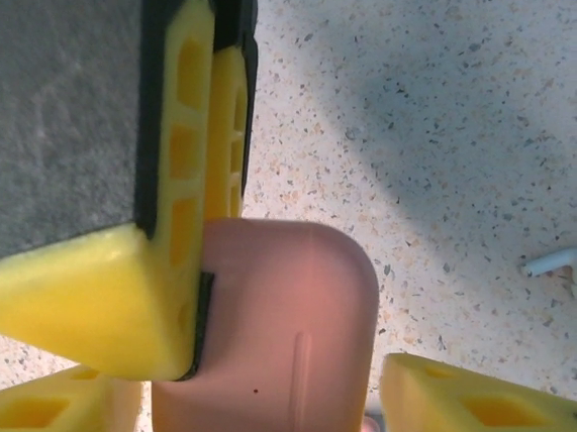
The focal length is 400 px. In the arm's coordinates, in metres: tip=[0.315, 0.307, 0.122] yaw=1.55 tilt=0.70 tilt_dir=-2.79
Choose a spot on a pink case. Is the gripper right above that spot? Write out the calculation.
Pink case: at (275, 397)
Going straight down, the gripper lands at: (260, 373)
Error right in the picture ≈ 0.008 m
Error up in the picture ≈ 0.000 m
Picture right, in the arm's axes = (cos(yaw), sin(yaw)) = (cos(1.55), sin(1.55)) = (0.021, 1.000)
Picture up, in the arm's axes = (-sin(yaw), cos(yaw)) = (-1.000, 0.021)
Move = error right × picture right + error up × picture up = 0.008 × (0.021, 1.000) + 0.000 × (-1.000, 0.021) = (0.000, 0.008) m
Goal = tip + move = (0.315, 0.307) + (0.000, 0.008) = (0.315, 0.315) m
Length of the move = √(0.000² + 0.008²) = 0.008 m
Lined up (within 0.02 m)? 0.008 < 0.02, so yes
